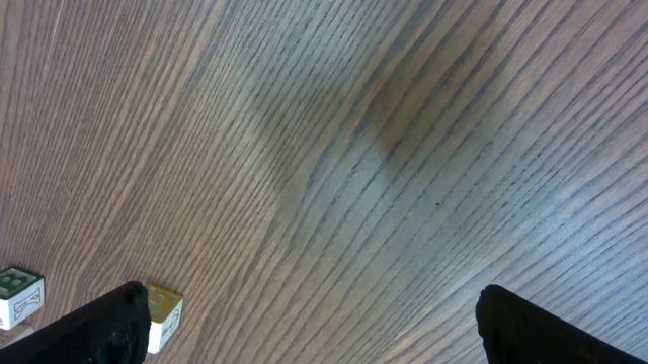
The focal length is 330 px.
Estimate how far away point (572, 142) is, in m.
0.171
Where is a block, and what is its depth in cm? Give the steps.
Location: (21, 282)
Endpoints: (22, 269), (22, 320)
Apparent size = 320 - 269 = 51 px
Real size ~ 3.9 cm
Depth = focal length * real size / apparent size = 330 * 3.9 / 51 = 25.2 cm
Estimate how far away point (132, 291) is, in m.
0.082
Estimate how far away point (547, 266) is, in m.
0.196
